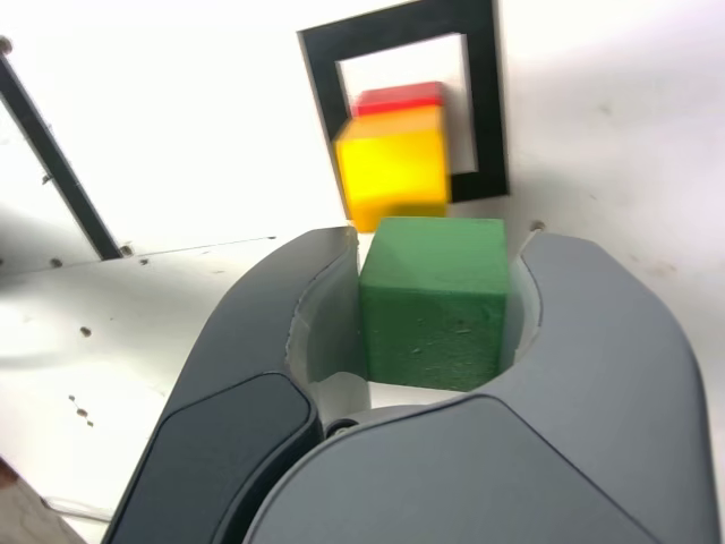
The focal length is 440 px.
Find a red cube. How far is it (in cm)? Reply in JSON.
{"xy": [399, 99], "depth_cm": 20.0}
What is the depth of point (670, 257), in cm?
25.8
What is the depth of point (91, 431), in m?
0.447
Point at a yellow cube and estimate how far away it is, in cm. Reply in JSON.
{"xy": [392, 176], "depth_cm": 17.0}
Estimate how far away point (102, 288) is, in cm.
33.7
